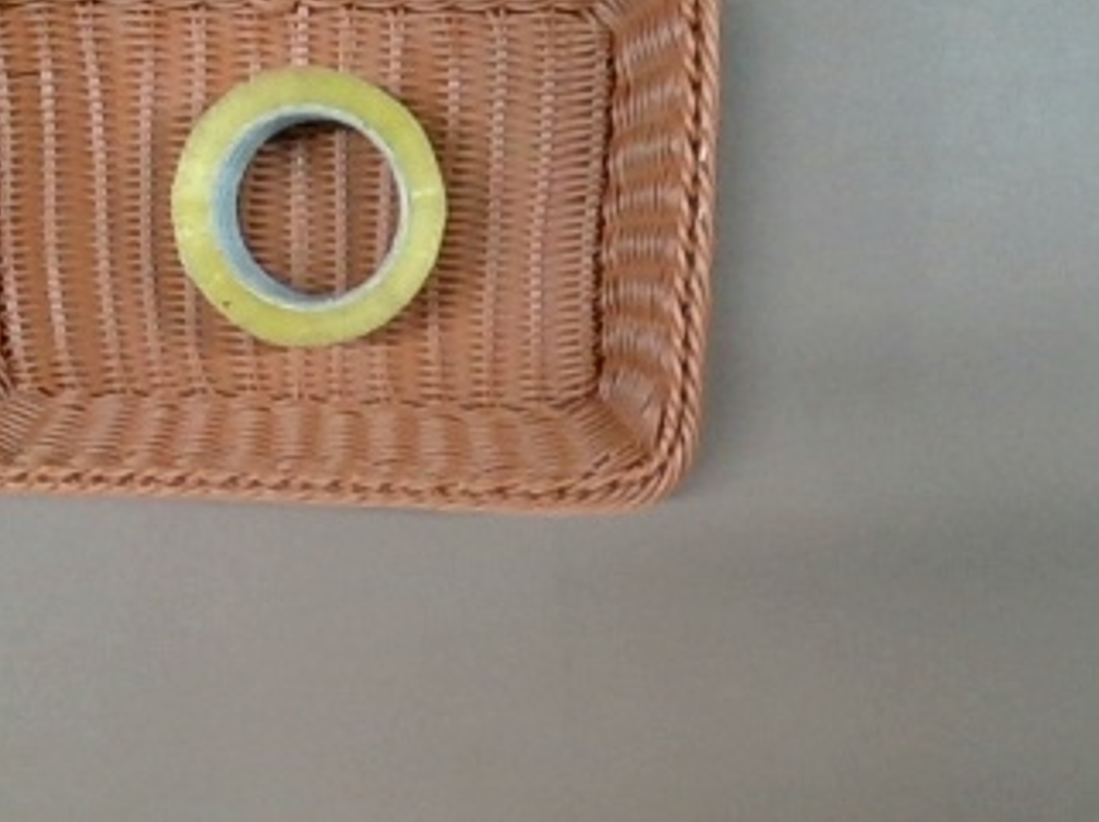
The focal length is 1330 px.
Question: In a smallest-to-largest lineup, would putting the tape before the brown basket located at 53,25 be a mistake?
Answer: No.

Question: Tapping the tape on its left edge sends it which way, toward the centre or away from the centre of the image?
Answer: Toward the centre.

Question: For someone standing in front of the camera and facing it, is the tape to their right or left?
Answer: Right.

